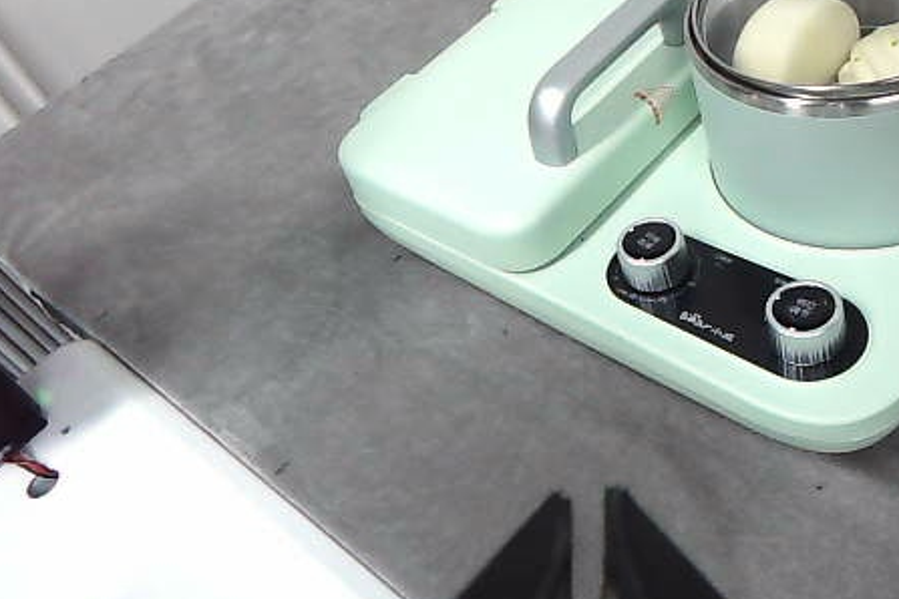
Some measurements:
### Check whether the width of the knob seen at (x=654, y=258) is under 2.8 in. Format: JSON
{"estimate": true}

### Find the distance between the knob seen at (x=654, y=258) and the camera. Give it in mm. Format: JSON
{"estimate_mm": 428}

